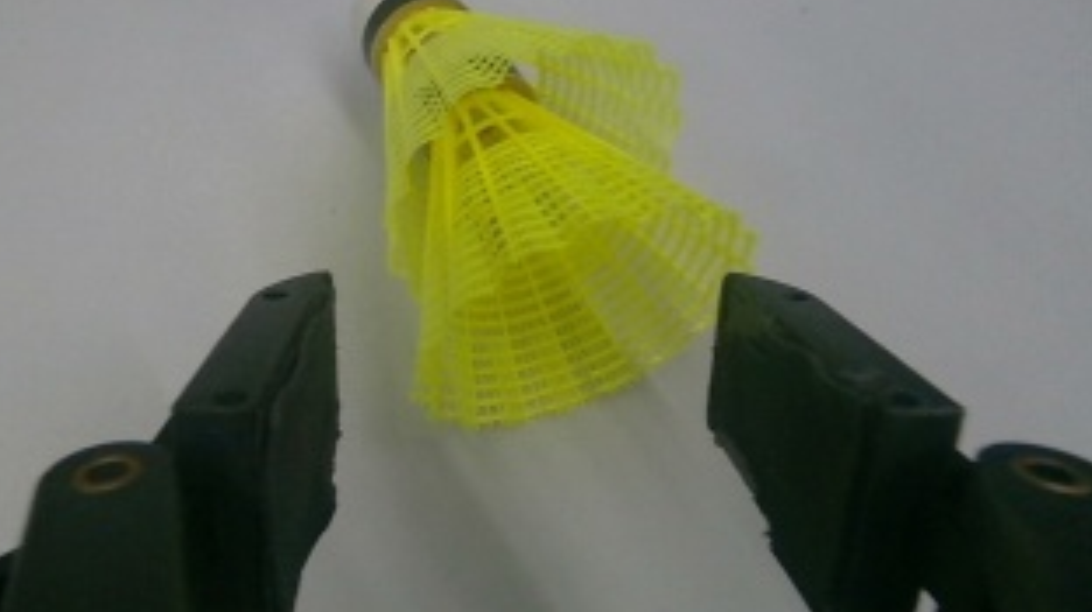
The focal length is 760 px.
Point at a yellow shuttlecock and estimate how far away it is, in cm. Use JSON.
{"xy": [537, 225], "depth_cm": 12.7}
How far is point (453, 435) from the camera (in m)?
0.156
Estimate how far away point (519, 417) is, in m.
0.158
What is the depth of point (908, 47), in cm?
22.0
